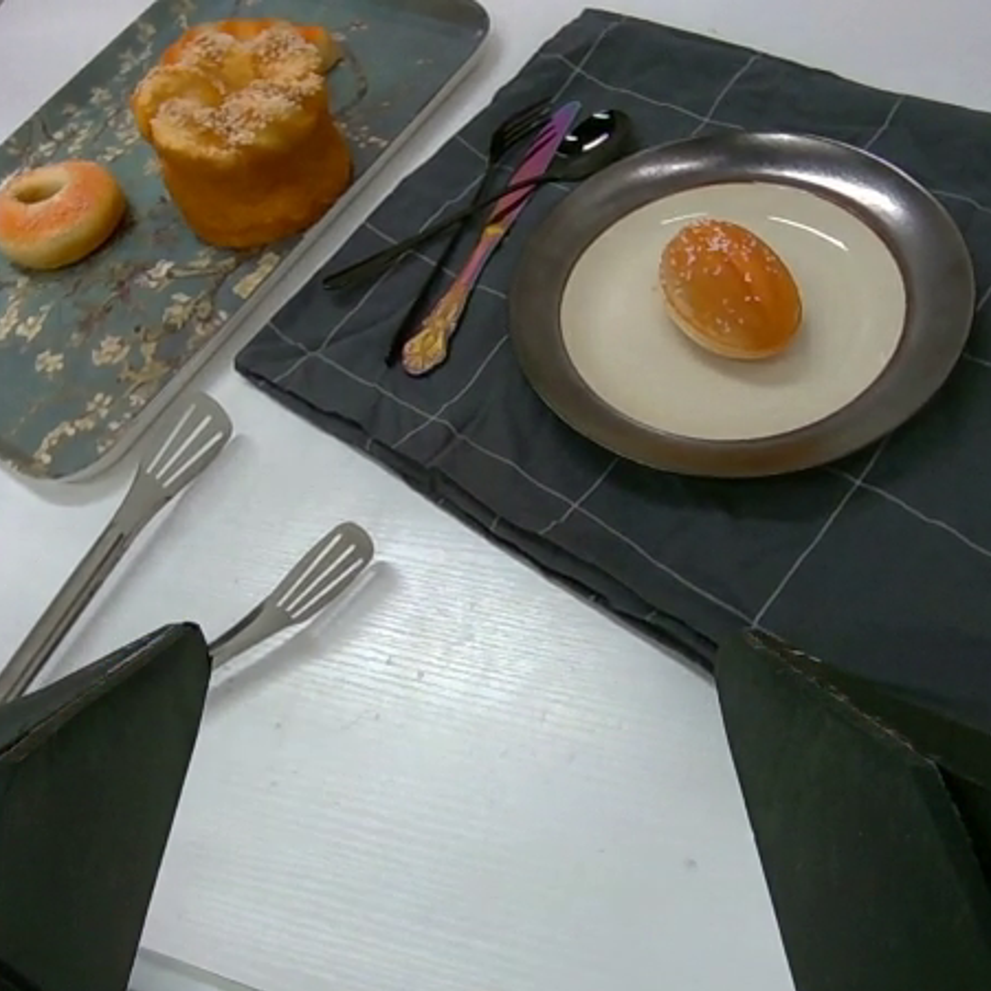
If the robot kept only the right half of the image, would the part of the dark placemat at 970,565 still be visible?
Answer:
Yes.
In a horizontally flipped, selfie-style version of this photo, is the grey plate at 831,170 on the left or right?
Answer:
Left.
